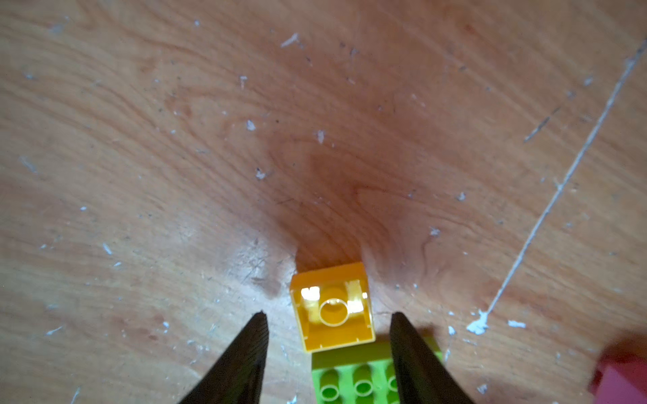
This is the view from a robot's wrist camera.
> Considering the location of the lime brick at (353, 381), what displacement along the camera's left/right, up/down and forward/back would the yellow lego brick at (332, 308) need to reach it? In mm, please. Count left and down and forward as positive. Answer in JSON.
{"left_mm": -10, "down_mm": 38, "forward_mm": 12}
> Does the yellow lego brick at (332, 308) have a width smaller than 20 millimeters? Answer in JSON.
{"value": false}
